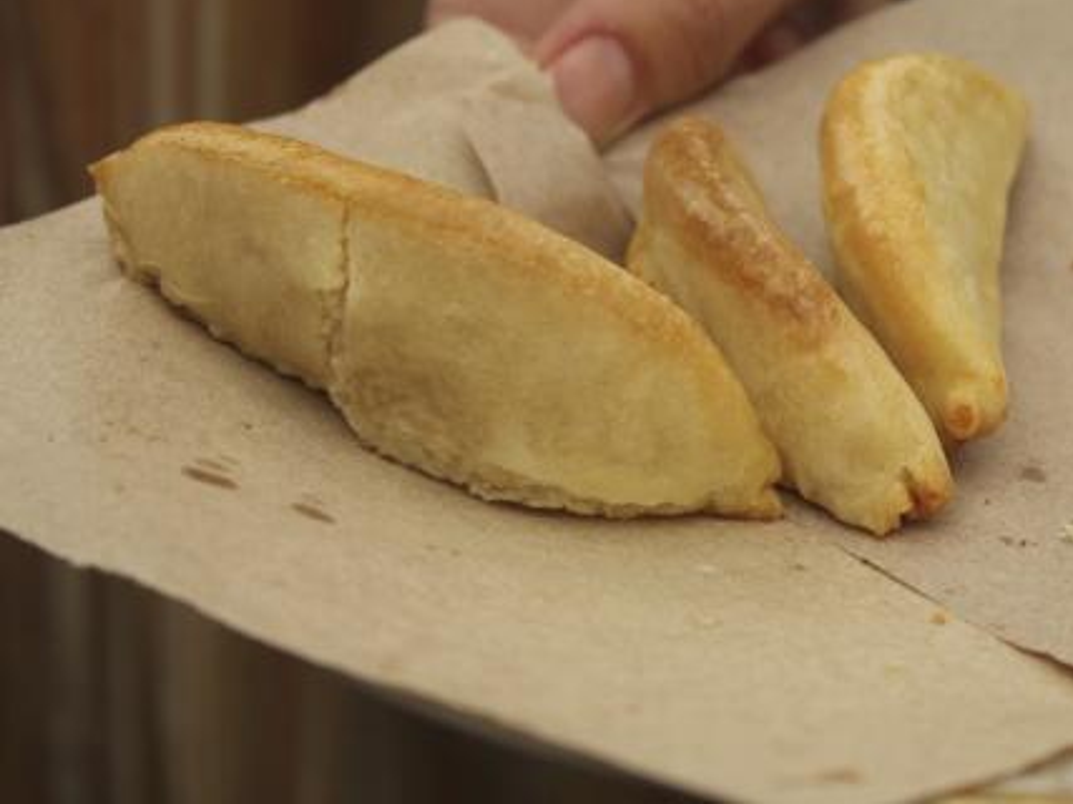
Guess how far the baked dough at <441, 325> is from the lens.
18.1 inches.
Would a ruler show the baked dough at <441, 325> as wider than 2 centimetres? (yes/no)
yes
